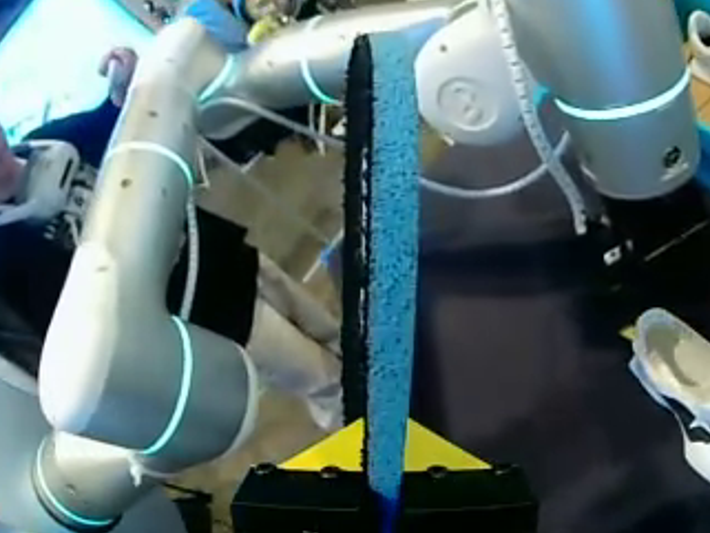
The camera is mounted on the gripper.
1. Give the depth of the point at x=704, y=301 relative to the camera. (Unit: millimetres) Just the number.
500
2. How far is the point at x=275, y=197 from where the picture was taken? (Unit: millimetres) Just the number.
3000
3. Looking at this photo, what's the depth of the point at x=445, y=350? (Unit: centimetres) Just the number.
75.3
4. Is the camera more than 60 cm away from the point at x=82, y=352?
Nope
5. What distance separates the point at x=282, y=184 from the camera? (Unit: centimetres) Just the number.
316.9
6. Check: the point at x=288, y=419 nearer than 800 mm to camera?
Nope
